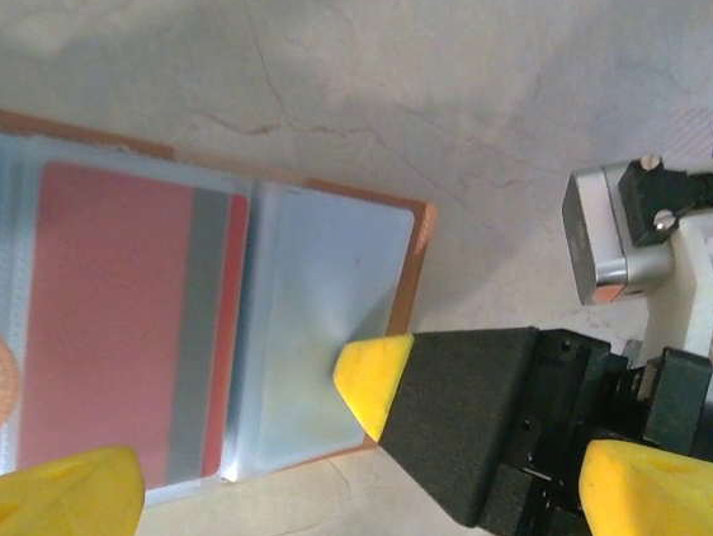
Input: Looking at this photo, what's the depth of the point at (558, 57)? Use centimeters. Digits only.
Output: 26.7
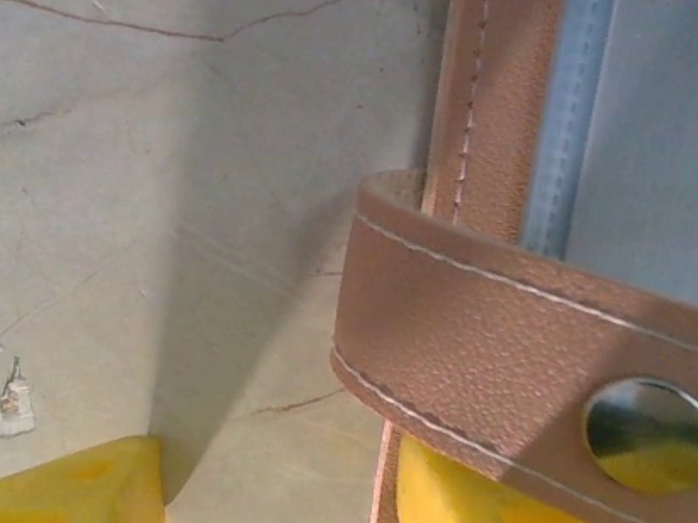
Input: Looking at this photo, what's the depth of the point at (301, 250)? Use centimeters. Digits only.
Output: 8.4
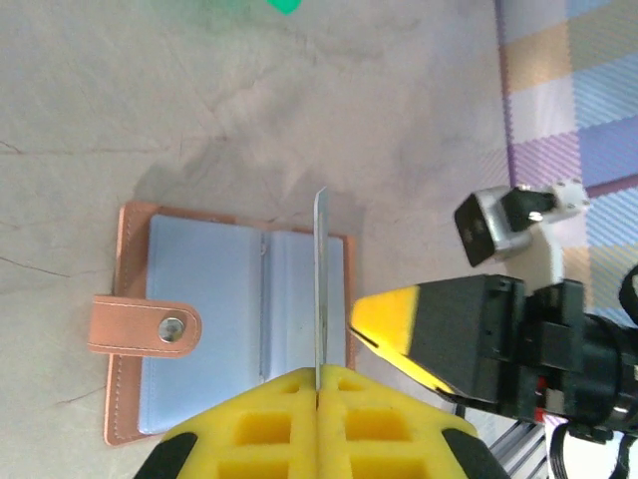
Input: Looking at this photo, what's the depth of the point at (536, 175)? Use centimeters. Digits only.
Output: 61.5
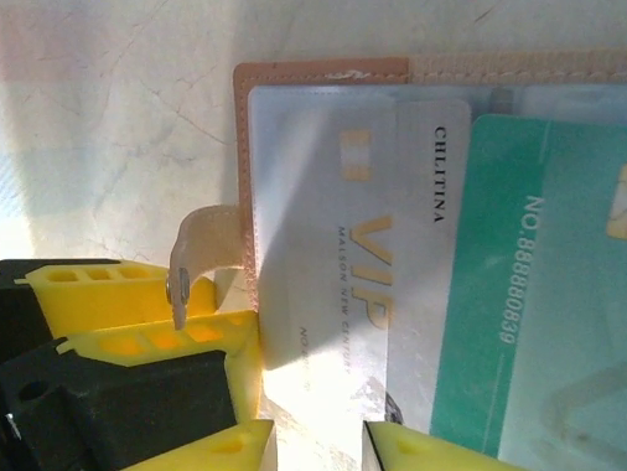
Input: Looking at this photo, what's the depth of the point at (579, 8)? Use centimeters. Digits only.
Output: 7.9
